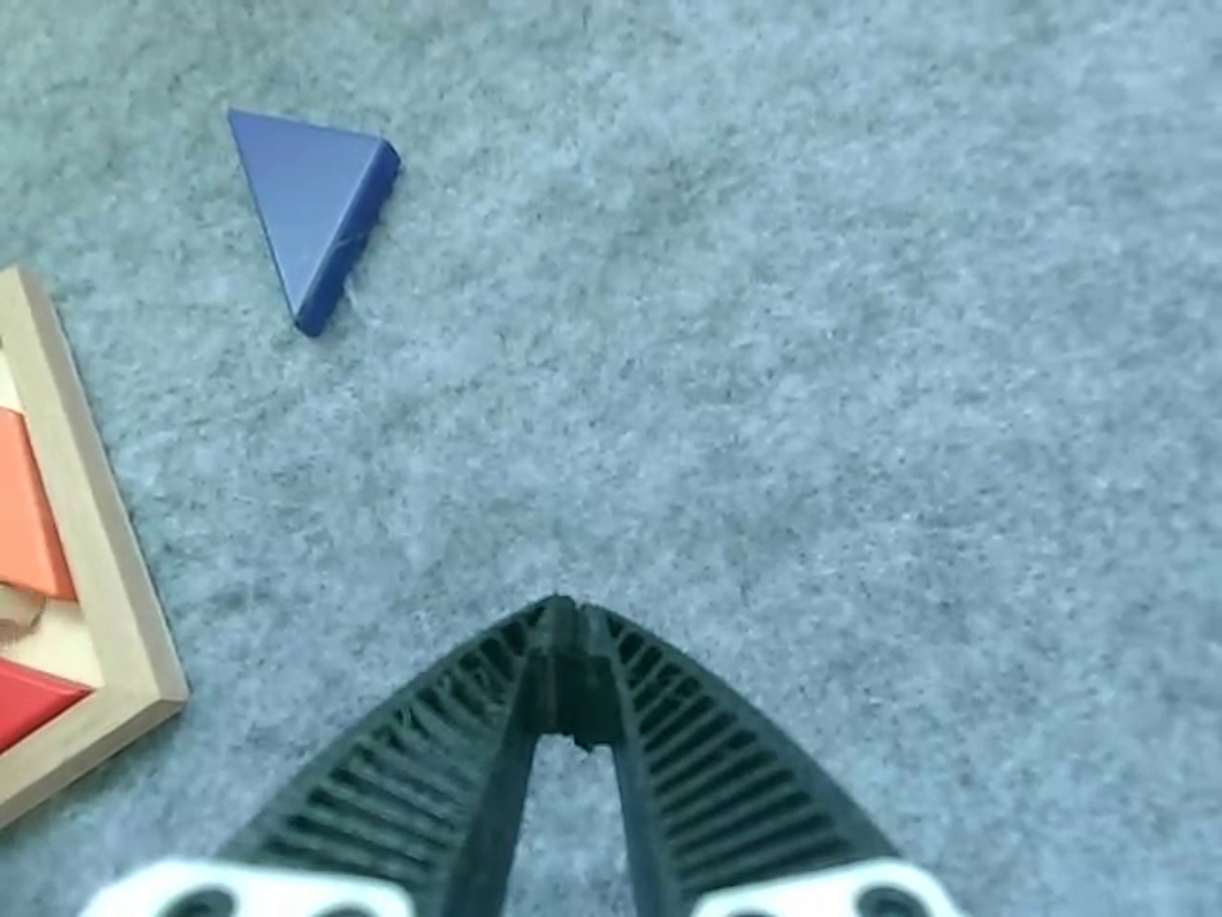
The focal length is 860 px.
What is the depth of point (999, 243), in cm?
16.0
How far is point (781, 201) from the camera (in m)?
0.174
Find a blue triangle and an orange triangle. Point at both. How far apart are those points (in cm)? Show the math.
Blue triangle: at (319, 180), depth ≈ 19.2 cm
Orange triangle: at (31, 553), depth ≈ 17.9 cm
Difference across the image ≈ 9.8 cm
Depth difference = 19.2 − 17.9 = 1.3 cm
Total distance = √(difference across the image² + depth difference²) = √(9.8² + 1.3²) = 9.9 cm
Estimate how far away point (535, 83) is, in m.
0.198
